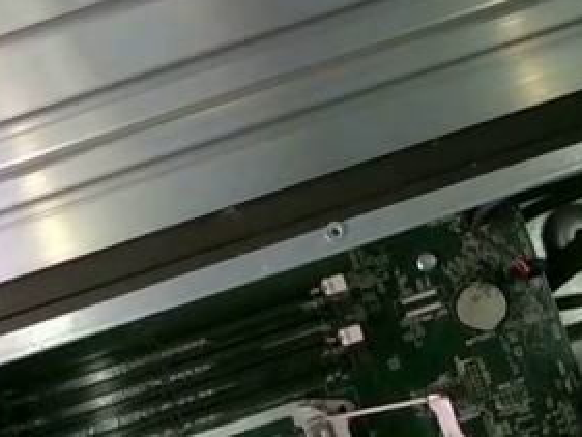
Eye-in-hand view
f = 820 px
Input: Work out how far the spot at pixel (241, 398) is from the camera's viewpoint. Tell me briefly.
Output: The spot at pixel (241, 398) sits 336 millimeters from the camera.
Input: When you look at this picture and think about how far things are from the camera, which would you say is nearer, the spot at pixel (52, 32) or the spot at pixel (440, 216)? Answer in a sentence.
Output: When the spot at pixel (52, 32) and the spot at pixel (440, 216) are compared by distance to the camera, the closer is the spot at pixel (440, 216).
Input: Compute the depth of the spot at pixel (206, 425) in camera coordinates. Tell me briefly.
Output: The spot at pixel (206, 425) sits 336 millimeters from the camera.
